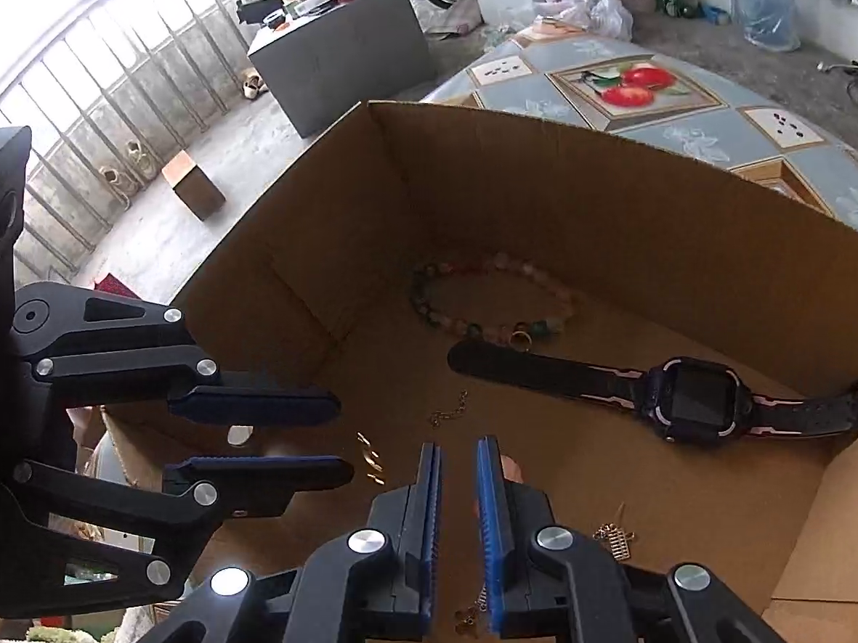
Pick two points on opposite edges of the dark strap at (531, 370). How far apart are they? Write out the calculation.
Actual size ≈ 10.9 cm
Opposite edges: (448, 355), (643, 391)
Apparent size = sqrt((643 - 448)^2 + (391 - 355)^2) = 198 px
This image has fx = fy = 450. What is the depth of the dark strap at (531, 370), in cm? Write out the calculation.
Depth = focal length * actual size / apparent size = 450 * 10.9 / 198 = 24.8 cm
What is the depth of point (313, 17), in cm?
107.8
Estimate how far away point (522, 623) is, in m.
0.067
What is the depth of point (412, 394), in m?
0.251
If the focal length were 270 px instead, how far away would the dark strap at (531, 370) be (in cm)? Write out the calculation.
Depth = focal length * actual size / apparent size = 270 * 10.9 / 198 = 14.9 cm
